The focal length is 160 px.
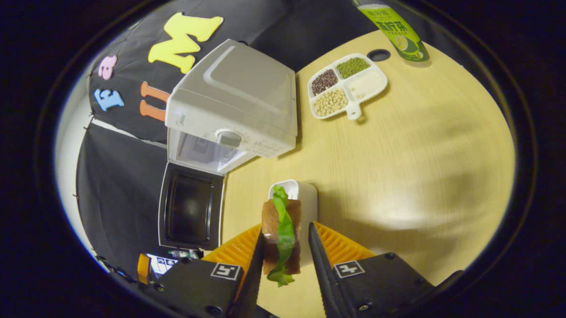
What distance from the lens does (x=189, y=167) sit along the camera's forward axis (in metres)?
0.49

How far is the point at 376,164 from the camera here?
0.17m

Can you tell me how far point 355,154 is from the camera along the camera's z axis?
0.21 meters

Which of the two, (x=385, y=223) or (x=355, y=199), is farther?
(x=355, y=199)

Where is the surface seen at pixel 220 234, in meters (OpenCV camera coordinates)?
(-0.237, 0.325, 0.488)

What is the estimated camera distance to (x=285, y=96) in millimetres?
316

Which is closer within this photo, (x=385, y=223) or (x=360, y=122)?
(x=385, y=223)

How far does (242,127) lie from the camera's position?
0.751 feet

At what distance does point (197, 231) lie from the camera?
1.462 feet

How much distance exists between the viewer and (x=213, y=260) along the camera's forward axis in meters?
0.07

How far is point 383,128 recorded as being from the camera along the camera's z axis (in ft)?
0.59

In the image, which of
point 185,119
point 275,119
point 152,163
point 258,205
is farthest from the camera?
point 152,163

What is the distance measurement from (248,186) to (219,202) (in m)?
0.20

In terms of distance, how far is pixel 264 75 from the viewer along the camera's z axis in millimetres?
295

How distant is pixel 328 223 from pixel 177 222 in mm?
512

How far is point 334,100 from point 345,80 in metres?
0.05

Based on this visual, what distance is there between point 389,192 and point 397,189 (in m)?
0.01

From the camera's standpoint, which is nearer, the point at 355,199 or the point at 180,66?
the point at 355,199

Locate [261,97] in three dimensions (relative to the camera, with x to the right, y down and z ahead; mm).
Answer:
(-39, -128, 260)

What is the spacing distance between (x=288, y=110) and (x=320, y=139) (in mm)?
95

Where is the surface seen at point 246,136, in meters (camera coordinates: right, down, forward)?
(-0.061, -0.042, 0.251)

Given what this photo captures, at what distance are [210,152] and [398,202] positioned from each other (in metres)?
0.59

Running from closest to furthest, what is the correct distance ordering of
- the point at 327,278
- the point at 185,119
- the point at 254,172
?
1. the point at 327,278
2. the point at 185,119
3. the point at 254,172
